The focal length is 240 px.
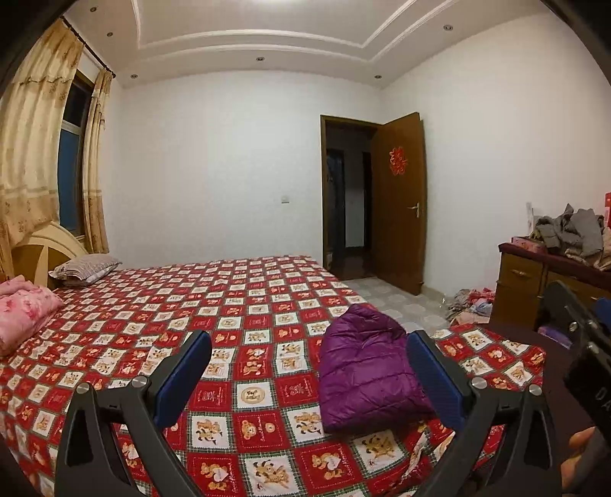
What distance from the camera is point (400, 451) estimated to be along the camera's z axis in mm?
297

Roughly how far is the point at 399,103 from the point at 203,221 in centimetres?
279.6

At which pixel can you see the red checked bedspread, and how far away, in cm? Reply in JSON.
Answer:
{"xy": [244, 317], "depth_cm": 80.2}

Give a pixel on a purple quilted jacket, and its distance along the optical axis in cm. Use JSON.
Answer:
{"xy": [367, 371], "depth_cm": 40.5}

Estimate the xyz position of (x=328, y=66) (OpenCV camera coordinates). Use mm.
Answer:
(265, -2429, 2149)

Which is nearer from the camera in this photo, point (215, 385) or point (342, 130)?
point (215, 385)

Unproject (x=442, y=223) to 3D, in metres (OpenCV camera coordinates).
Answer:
(1.369, -0.406, 2.085)

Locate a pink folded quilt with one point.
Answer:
(23,314)

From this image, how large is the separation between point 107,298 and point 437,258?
9.110 feet

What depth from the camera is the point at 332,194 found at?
4322 millimetres

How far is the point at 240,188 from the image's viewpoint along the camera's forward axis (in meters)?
2.423

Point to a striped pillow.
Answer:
(86, 268)

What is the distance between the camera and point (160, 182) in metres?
2.120

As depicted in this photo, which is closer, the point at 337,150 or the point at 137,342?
the point at 137,342

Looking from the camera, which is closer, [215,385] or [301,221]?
[215,385]

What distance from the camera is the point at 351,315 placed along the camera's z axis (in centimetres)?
56.6

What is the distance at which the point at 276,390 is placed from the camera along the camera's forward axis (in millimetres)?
460

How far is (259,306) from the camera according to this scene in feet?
2.940

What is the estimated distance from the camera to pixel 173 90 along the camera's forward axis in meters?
1.893

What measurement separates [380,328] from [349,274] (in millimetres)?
2833

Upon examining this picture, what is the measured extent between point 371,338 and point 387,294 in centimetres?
219.7
